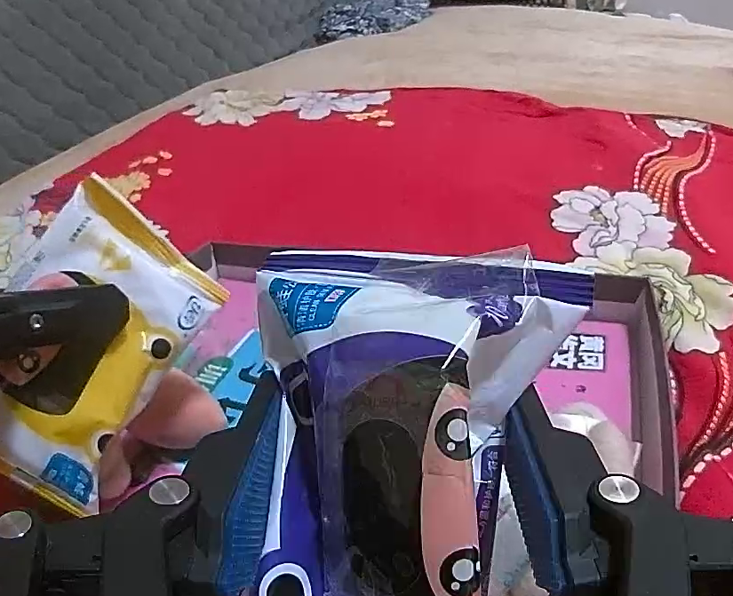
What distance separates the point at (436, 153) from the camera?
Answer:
522 mm
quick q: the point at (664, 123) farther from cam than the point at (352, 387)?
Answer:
yep
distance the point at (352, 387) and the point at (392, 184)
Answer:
405 mm
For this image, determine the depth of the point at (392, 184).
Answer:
486 mm
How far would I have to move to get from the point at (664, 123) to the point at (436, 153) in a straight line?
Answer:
271 mm
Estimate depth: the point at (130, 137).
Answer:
651 mm
